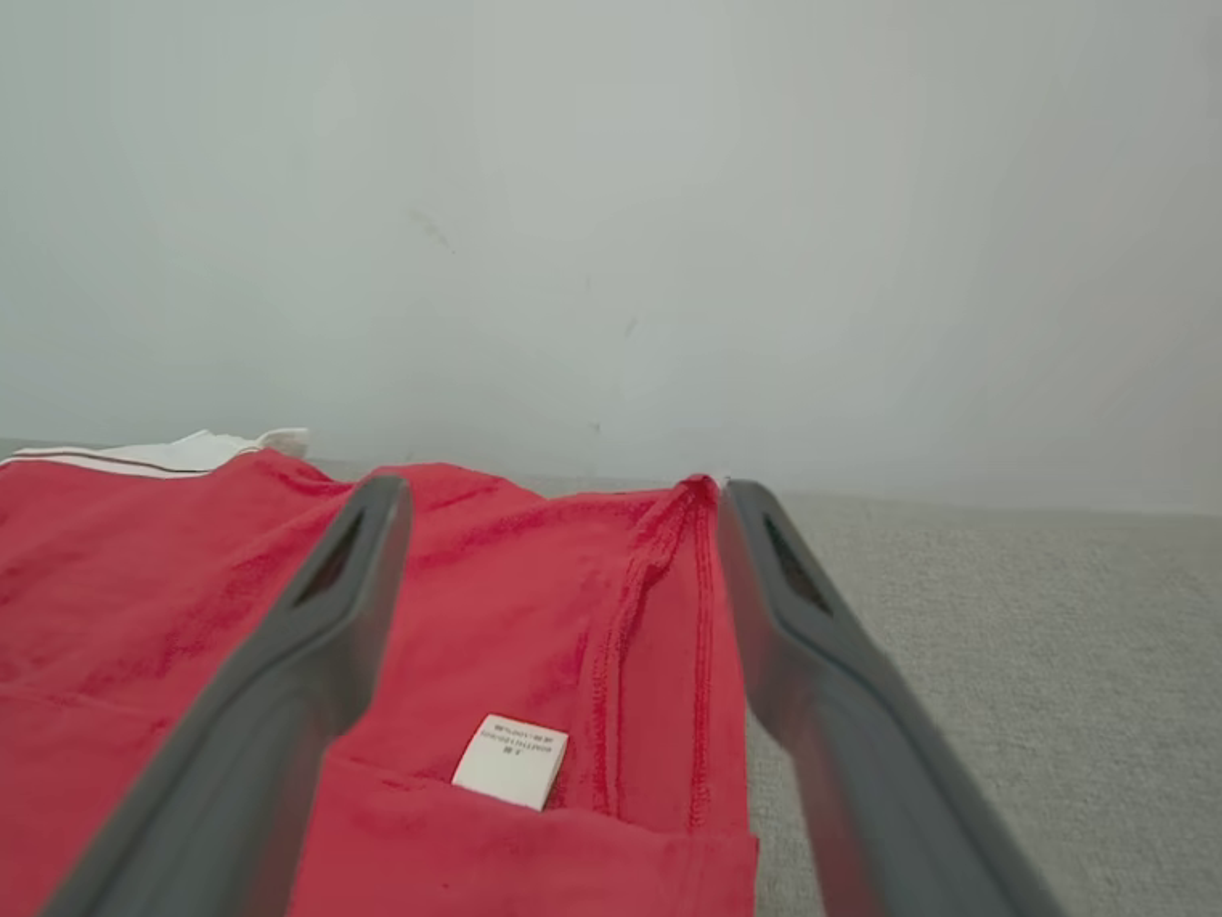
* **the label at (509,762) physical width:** 2.7 cm
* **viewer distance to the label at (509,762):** 22.7 cm
